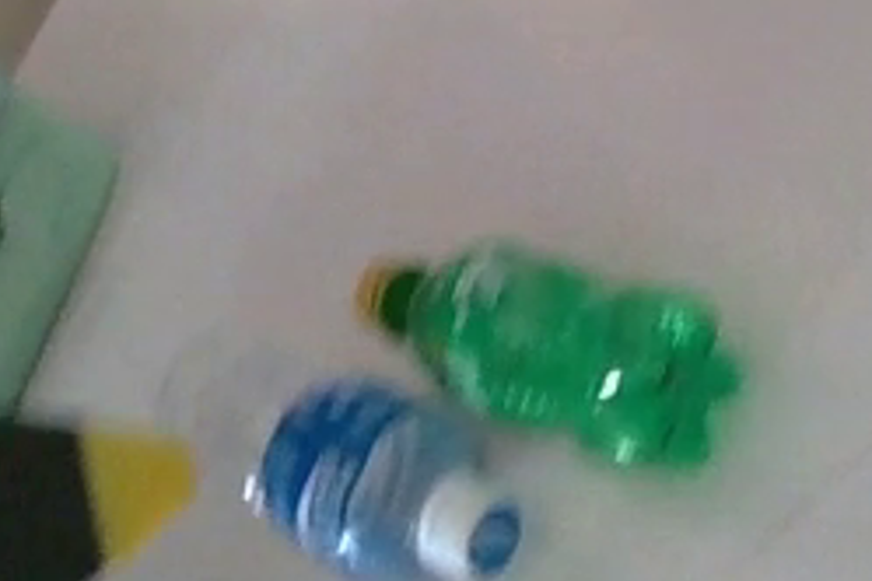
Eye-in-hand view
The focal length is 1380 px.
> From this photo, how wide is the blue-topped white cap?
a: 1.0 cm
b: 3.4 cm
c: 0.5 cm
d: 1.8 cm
b
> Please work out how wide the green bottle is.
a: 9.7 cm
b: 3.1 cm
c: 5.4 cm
c
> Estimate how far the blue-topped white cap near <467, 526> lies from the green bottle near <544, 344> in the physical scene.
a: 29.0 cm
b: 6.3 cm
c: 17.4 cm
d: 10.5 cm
b
